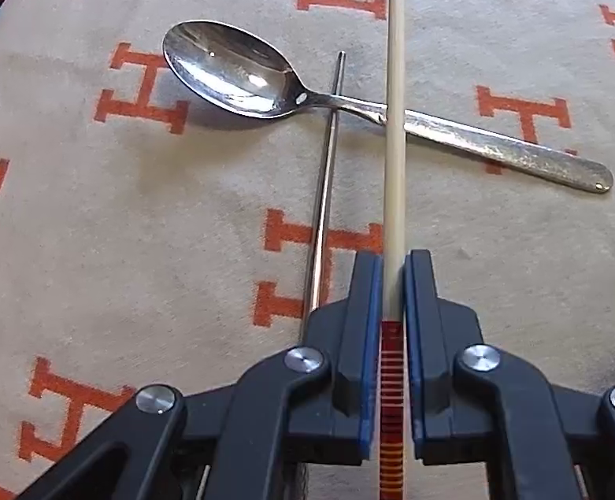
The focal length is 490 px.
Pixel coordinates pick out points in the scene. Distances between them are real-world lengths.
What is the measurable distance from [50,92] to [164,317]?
0.124 metres

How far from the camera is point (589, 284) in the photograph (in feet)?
0.563

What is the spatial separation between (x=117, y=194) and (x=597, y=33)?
25.4cm

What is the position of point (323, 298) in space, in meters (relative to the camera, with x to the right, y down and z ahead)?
(0.005, 0.018, 0.175)

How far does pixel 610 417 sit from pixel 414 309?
0.047 meters

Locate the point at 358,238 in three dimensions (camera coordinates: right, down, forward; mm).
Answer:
(19, -4, 182)

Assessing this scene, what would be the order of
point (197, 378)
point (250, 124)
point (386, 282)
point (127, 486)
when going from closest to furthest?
point (127, 486) → point (386, 282) → point (197, 378) → point (250, 124)

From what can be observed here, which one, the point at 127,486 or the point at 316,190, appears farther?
the point at 316,190

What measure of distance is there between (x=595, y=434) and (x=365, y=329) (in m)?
0.048

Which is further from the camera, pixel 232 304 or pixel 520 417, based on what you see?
pixel 232 304

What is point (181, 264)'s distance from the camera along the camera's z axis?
0.180 metres

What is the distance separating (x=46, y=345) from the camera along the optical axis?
171 millimetres

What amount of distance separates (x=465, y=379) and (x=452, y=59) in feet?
0.565

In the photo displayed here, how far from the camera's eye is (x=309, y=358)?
0.288ft

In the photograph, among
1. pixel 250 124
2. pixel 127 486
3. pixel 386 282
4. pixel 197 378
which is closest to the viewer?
pixel 127 486

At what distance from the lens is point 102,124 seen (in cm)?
19.8

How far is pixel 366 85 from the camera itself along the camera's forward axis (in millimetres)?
201

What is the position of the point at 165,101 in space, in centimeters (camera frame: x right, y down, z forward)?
(-6.4, -6.2, 20.1)

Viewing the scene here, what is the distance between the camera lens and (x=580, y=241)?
177 mm

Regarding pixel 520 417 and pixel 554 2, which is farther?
pixel 554 2

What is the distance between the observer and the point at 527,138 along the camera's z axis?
191mm

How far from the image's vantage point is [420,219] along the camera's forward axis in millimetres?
183

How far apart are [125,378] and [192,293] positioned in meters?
0.042
